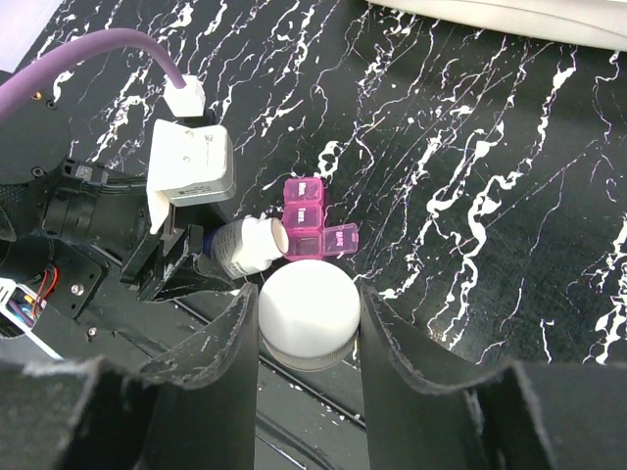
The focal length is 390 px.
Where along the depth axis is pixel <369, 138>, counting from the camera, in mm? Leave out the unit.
420
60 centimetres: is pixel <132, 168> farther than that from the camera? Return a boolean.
false
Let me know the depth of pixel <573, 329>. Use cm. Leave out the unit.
33.0
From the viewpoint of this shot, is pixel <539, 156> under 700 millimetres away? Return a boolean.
true
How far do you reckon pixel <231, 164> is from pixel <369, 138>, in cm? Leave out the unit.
22.7
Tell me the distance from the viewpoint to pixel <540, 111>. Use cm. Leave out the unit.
38.3
